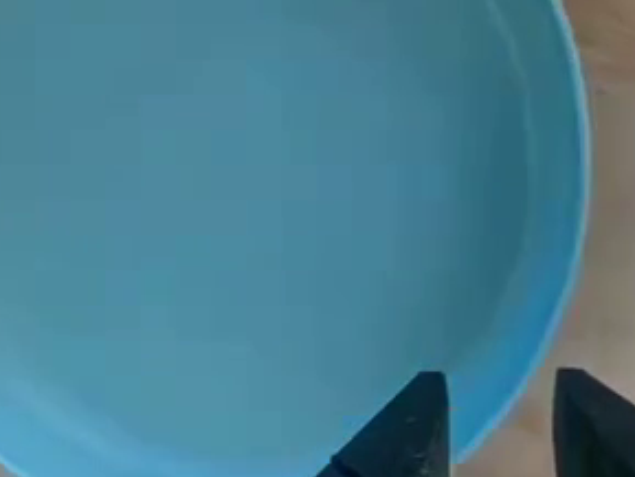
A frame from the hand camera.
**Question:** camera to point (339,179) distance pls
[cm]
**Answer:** 18.2 cm

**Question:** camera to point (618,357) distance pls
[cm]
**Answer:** 16.5 cm

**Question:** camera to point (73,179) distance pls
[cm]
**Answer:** 20.5 cm

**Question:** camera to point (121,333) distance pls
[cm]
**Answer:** 20.7 cm

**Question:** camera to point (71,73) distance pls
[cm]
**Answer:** 20.1 cm

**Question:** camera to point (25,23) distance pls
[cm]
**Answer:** 20.4 cm

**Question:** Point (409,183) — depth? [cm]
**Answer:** 17.6 cm

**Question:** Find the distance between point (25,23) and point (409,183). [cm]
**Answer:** 11.0 cm

